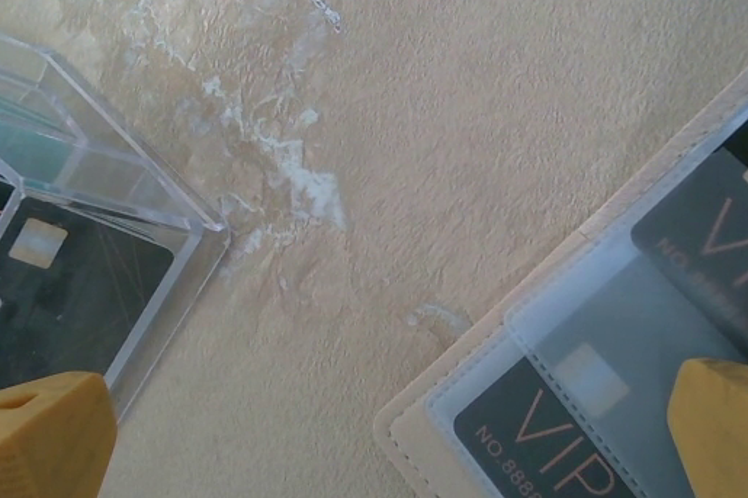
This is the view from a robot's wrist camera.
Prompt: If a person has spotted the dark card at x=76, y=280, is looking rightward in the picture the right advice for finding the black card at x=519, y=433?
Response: yes

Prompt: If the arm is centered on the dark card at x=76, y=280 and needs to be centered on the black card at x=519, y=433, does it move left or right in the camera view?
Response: right

